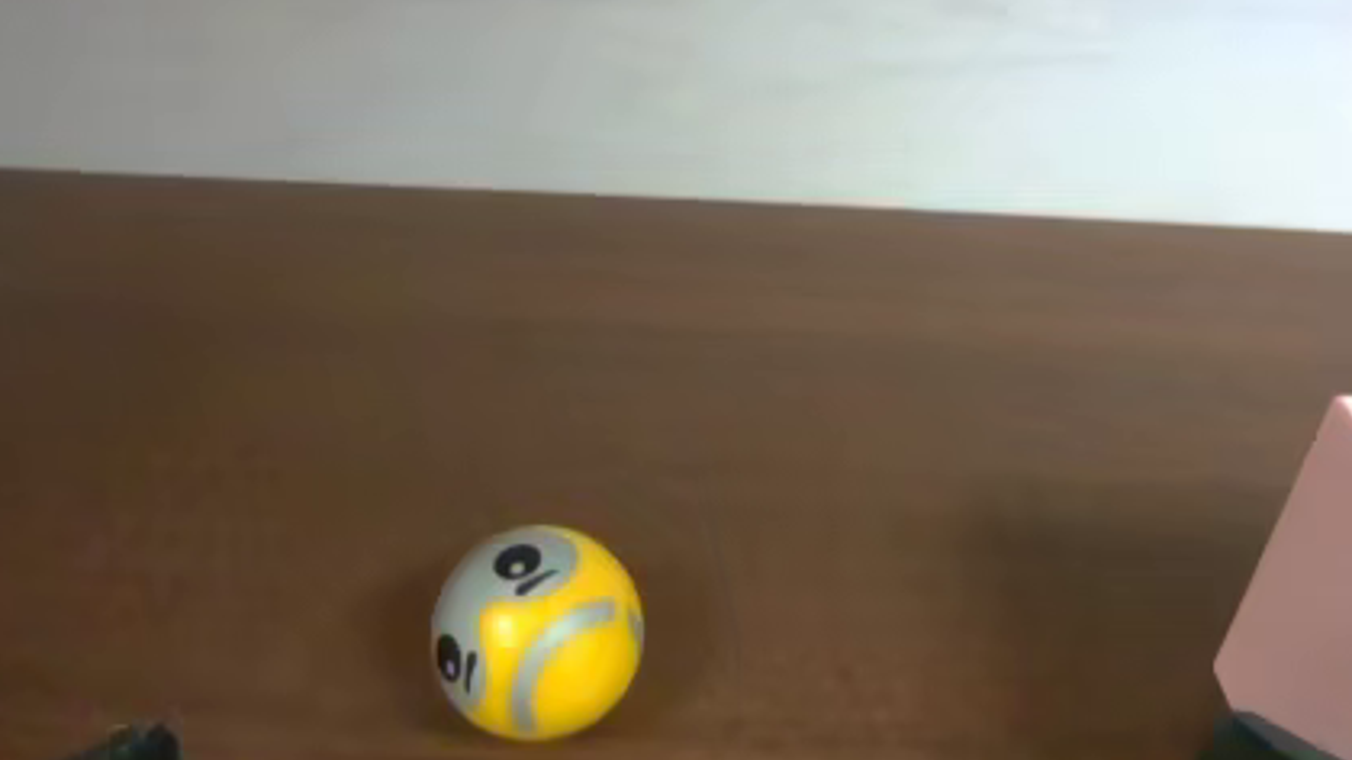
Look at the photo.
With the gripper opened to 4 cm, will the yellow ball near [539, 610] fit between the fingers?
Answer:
no
